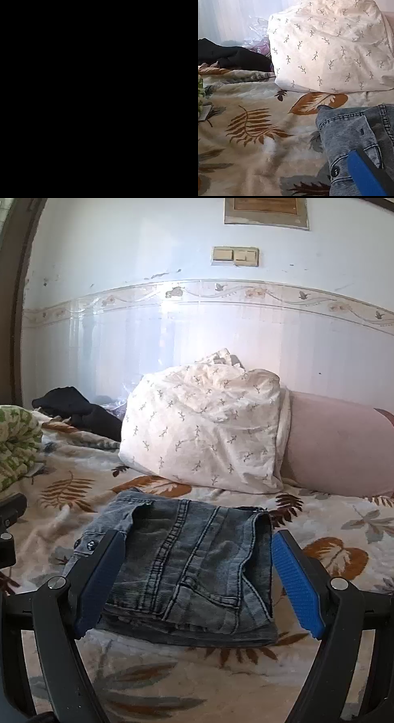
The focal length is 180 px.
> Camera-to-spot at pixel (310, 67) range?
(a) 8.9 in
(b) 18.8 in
(b)
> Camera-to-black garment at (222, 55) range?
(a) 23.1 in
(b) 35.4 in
(a)
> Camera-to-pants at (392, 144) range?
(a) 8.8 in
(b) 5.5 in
(a)
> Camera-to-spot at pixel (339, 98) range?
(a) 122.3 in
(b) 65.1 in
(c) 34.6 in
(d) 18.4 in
(d)
